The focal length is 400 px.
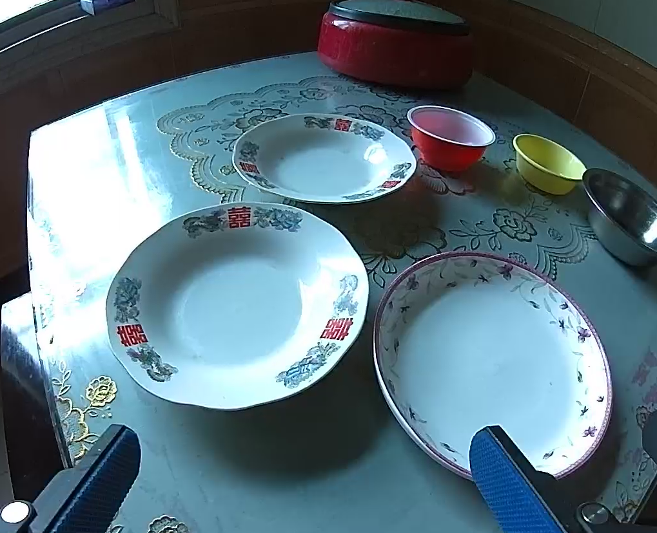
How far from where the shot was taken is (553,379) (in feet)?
0.928

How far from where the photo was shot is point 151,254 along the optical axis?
1.021ft

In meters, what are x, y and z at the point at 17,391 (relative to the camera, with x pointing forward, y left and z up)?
(0.539, 0.570, -0.214)

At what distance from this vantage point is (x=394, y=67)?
65.9 cm

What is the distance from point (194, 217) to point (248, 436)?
7.74 inches

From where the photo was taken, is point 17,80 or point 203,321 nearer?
point 203,321

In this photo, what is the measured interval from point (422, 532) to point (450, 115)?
1.644ft

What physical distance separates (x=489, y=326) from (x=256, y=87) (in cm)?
57.1

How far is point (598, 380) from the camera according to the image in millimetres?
266

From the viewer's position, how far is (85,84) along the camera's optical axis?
1.041 metres

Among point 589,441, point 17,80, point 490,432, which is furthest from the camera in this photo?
point 17,80

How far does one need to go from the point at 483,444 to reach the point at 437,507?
159 mm

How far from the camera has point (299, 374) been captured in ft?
0.799

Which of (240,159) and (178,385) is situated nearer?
(178,385)

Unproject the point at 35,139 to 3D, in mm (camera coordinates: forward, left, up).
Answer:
(560, 527, 252)

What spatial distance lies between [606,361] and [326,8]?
1554 mm

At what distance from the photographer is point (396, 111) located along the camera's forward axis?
2.029 ft

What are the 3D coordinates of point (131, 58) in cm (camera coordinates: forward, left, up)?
(108.5, 63.6, 71.5)

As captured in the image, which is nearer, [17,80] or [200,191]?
[200,191]

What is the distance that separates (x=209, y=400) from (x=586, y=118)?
1.529 m

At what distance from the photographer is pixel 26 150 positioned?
1.033m

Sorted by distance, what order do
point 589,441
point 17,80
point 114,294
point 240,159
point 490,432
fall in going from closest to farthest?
point 490,432
point 589,441
point 114,294
point 240,159
point 17,80

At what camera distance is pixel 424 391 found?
271 millimetres
